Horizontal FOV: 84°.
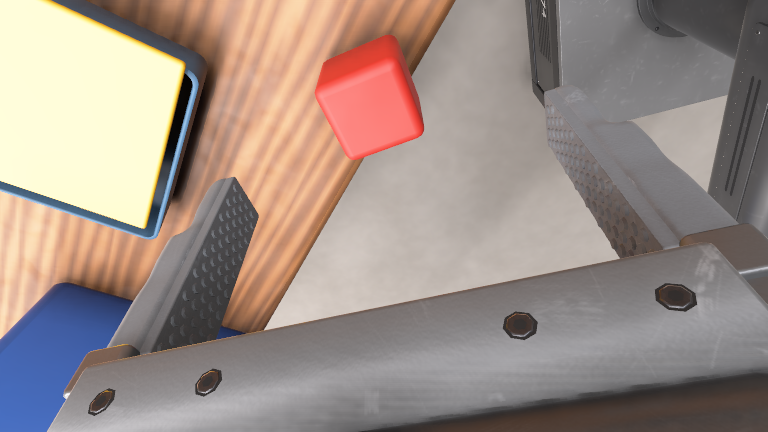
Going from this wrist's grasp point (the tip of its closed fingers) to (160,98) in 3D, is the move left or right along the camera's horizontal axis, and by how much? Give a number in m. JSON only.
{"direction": "left", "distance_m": 0.125}

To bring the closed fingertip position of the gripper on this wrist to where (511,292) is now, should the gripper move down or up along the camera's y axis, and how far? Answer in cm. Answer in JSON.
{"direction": "down", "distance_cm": 3.2}

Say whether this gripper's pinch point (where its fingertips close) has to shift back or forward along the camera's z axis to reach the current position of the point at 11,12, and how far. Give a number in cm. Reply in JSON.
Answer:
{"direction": "forward", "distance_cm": 5.5}

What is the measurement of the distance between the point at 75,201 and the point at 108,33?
0.123 meters

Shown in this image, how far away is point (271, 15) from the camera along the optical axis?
24.9 centimetres

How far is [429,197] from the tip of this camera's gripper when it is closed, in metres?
1.242

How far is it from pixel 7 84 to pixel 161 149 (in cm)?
8.1

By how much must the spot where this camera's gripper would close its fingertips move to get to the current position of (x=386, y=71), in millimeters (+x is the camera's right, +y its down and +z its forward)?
(0, -54, 67)

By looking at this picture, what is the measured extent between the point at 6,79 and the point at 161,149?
0.081 m

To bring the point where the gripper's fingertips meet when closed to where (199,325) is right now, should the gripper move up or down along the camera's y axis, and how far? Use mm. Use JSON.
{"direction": "down", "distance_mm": 51}

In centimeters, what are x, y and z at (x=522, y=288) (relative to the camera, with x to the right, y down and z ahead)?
(2.1, 1.1, 6.6)

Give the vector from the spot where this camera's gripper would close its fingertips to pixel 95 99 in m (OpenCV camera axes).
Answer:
(-0.161, -0.044, 0.083)

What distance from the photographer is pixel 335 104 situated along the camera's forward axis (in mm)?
231

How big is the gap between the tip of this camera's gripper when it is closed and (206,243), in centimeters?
6.6

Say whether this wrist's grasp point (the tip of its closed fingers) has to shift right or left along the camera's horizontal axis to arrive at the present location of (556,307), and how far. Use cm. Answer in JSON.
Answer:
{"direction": "right", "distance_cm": 2.4}

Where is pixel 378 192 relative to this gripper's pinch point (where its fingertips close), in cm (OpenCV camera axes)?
(-1.9, -5.5, 121.8)

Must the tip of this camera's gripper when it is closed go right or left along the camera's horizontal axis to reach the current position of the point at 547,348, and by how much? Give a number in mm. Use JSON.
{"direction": "right", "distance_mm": 21}

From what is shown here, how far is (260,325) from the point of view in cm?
43.3

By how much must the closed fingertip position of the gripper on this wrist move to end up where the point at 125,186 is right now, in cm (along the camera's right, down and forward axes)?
(-16.6, 0.1, 11.9)

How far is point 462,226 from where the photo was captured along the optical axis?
146.5cm
